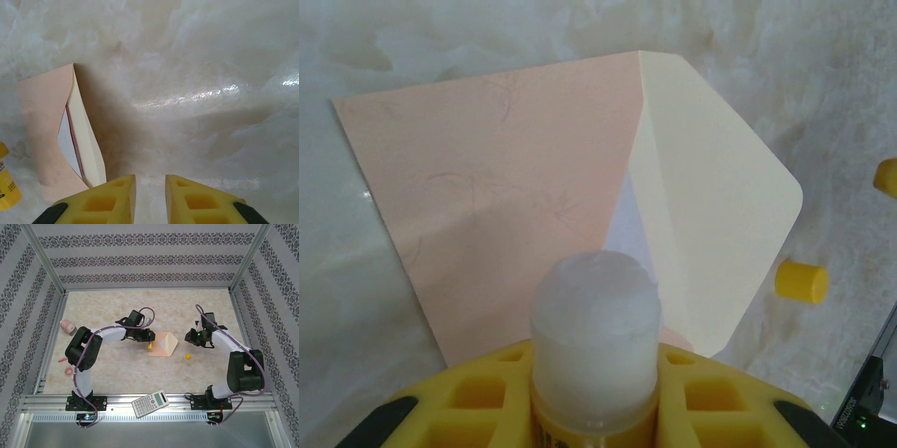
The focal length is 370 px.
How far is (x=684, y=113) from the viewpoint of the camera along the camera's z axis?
174 millimetres

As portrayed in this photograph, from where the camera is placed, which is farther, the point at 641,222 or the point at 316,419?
the point at 641,222

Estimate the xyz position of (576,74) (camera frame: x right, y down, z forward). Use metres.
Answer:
(-0.005, -0.056, 0.134)

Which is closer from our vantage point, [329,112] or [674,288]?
[329,112]

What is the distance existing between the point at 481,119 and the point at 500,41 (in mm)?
26

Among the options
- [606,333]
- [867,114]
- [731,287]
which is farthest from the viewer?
[867,114]

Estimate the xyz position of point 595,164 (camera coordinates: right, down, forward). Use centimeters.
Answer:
(0.1, -2.4, 14.2)

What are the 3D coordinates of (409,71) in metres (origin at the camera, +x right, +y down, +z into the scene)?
(-0.051, -0.043, 0.101)

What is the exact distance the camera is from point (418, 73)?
102 mm

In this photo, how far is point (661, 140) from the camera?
165 mm

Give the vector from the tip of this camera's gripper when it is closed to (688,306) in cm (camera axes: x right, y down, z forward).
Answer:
(4.9, 0.6, 9.4)

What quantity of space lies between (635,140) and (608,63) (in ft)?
0.106

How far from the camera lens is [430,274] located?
0.355 ft

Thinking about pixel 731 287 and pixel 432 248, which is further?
pixel 731 287

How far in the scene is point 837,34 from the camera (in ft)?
0.921

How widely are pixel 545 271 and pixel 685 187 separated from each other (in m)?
0.085

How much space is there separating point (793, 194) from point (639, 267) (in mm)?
142

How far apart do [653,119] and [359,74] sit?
11.0cm

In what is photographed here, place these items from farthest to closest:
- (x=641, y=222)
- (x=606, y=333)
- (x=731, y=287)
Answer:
(x=731, y=287) → (x=641, y=222) → (x=606, y=333)

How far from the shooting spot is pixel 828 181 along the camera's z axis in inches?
11.56

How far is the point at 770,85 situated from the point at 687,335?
0.159 m

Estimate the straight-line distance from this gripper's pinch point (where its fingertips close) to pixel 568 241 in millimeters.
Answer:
53

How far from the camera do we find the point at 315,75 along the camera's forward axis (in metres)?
0.088

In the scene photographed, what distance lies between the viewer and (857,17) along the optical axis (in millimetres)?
302

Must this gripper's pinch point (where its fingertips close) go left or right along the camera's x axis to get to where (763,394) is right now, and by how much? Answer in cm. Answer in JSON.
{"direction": "right", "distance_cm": 3.0}

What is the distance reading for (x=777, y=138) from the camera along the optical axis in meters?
0.235

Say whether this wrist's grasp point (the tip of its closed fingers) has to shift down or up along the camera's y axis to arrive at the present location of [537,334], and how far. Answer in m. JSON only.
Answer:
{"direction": "up", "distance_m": 0.017}
